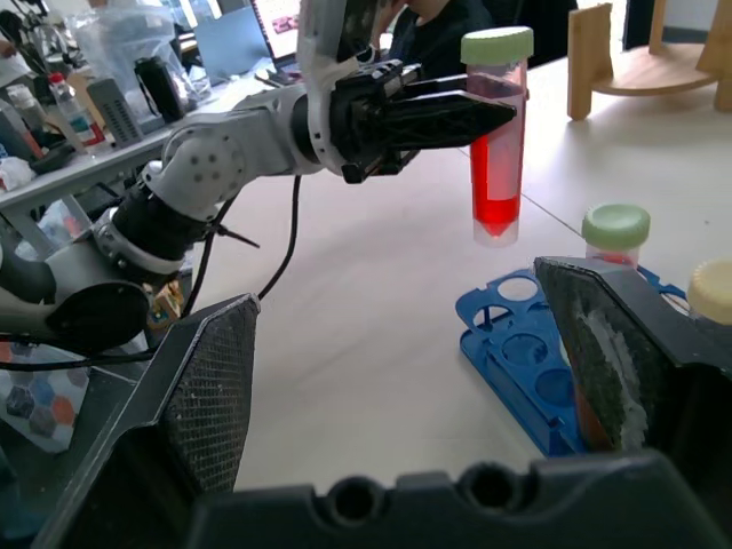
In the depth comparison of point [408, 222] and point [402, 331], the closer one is point [402, 331].
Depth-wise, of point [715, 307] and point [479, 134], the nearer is point [715, 307].
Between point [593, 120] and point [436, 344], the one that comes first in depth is point [436, 344].
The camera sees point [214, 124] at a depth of 12.2 inches.
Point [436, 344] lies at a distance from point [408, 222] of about 7.5 inches.
